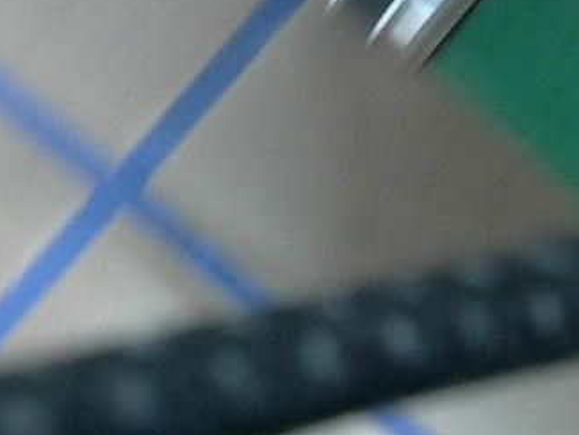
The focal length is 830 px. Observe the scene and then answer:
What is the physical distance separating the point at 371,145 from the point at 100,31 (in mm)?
93

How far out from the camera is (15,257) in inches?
10.98

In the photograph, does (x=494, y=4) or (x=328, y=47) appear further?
(x=328, y=47)

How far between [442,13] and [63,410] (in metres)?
0.13

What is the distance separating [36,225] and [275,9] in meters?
0.10

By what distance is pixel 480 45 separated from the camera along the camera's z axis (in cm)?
19.9

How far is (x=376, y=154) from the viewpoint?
0.27m

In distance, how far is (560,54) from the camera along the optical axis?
0.20m

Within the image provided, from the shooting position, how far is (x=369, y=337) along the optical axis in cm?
20.6

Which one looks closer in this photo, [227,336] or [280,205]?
[227,336]

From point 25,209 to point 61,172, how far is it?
17mm

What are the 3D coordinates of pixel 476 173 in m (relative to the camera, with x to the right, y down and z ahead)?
(0.061, -0.014, 0.268)

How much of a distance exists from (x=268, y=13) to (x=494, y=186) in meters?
0.09

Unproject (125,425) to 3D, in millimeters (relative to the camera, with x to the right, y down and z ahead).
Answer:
(-37, 47, 186)

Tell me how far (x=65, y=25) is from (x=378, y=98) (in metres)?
0.10

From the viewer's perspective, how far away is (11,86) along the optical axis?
0.911ft

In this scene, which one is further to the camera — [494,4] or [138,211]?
[138,211]

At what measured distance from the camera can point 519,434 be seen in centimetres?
27.0

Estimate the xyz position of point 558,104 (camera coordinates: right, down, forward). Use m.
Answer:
(0.065, -0.028, 0.198)

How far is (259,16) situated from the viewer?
0.27m

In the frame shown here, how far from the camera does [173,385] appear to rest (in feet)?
0.64
